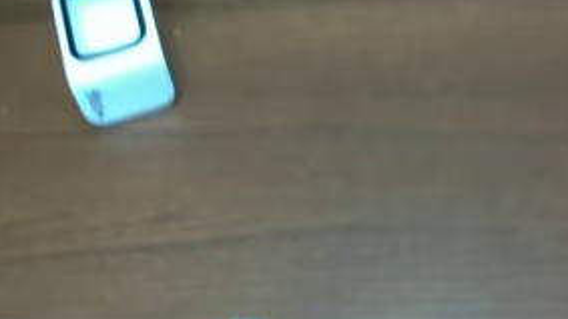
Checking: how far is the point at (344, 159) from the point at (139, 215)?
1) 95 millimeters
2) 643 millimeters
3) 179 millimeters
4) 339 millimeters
3
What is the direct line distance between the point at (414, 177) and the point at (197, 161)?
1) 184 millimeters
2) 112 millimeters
1
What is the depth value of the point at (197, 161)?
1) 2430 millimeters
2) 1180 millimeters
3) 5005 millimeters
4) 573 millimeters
4
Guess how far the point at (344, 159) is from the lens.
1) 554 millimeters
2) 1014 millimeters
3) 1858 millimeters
1
